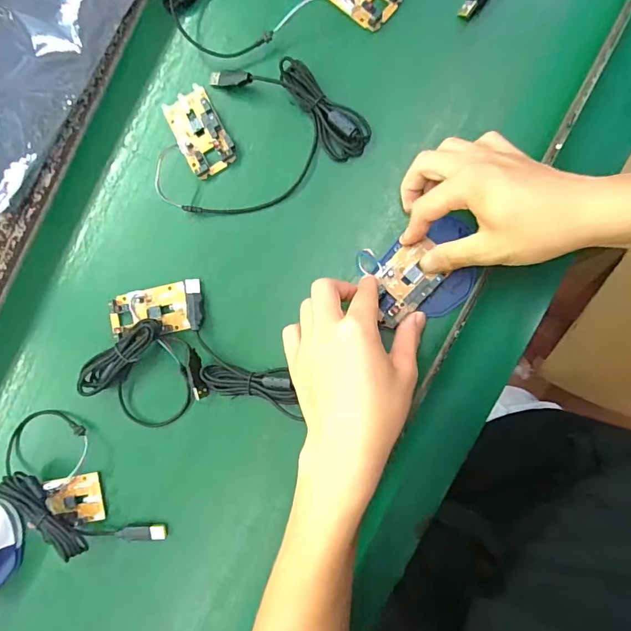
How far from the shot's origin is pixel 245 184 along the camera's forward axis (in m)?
0.414

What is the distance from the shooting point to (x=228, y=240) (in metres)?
0.416

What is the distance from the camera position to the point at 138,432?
0.425m

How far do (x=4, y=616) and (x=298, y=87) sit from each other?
59.3 cm

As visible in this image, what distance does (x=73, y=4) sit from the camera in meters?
0.440

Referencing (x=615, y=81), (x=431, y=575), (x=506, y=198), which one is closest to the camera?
(x=506, y=198)

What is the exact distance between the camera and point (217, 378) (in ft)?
1.315

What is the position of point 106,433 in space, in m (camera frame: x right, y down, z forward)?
(-0.207, 0.117, 0.438)

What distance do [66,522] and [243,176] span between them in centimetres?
36.4

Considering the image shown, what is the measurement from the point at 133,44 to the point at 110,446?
399 millimetres

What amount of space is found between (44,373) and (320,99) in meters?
0.377

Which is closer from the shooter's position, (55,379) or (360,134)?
(360,134)

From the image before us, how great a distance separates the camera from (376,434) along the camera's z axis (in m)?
0.287

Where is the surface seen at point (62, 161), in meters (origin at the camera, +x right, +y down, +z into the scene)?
(-0.258, -0.156, 0.451)

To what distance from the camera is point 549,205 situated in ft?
0.910

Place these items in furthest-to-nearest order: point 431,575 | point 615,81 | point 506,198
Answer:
point 431,575 → point 615,81 → point 506,198

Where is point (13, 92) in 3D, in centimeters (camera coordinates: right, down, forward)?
(-29.9, -22.1, 43.8)

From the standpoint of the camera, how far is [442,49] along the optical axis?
390 mm

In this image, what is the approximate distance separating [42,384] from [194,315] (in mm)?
183

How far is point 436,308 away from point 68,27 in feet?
1.480

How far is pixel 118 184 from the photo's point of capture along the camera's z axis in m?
0.440

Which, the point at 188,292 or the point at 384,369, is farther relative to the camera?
the point at 188,292

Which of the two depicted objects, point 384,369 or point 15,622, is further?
point 15,622
